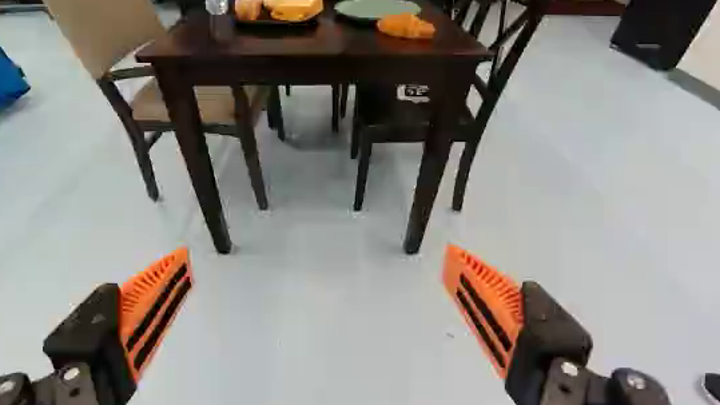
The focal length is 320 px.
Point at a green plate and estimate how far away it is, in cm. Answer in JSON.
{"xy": [368, 11], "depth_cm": 94.5}
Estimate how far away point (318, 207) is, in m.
1.315
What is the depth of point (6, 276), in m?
1.075
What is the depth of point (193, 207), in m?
1.300
